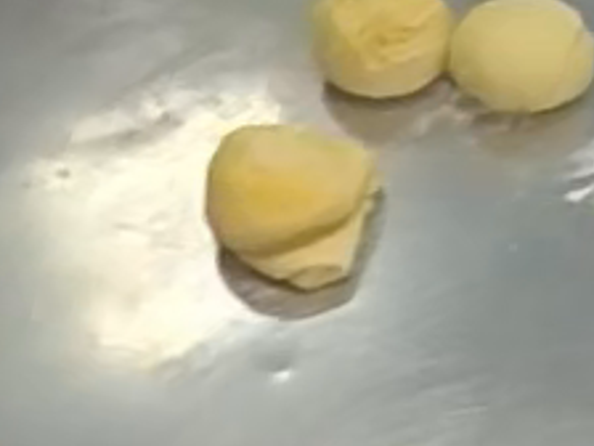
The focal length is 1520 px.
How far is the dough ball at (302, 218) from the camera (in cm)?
47.3
